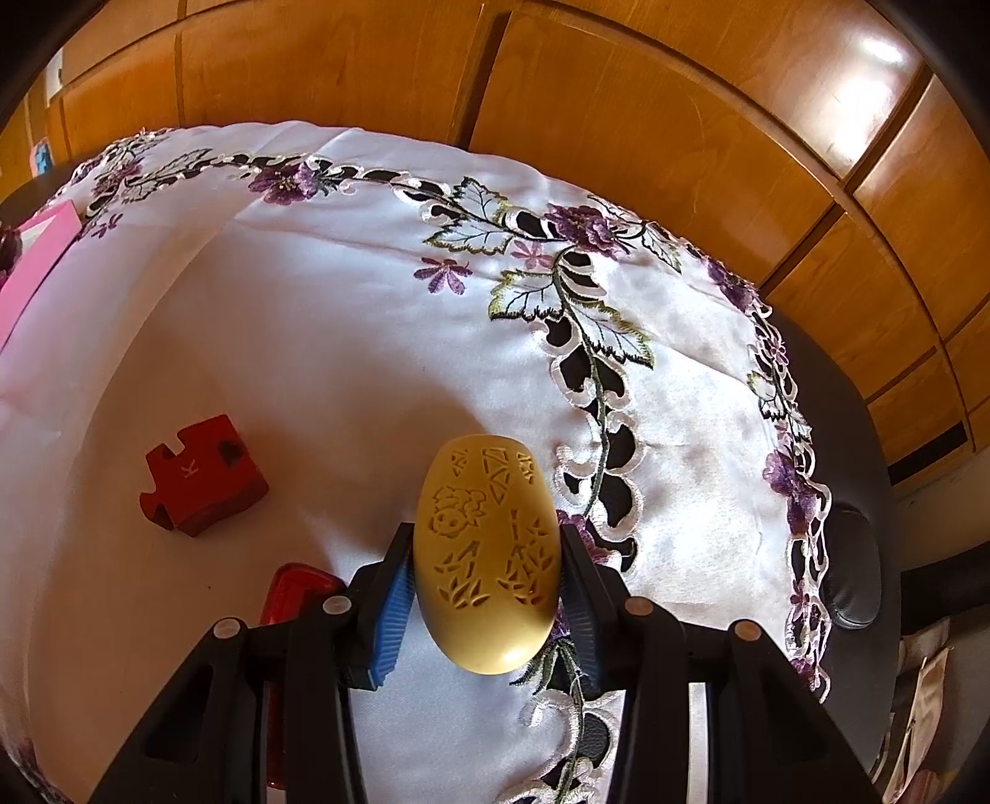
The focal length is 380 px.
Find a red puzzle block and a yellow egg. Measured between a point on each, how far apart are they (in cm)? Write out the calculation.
Red puzzle block: pixel (204, 484), depth ≈ 9.8 cm
Yellow egg: pixel (486, 540), depth ≈ 10.0 cm
Difference in the image plane ≈ 9.3 cm
Depth difference = 10.0 - 9.8 = 0.2 cm
Straight-line distance = sqrt(difference in the image plane^2 + depth difference^2) = sqrt(9.3^2 + 0.2^2) = 9.3 cm
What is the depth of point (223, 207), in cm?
16.5
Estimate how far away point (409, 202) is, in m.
0.20
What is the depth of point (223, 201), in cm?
16.8
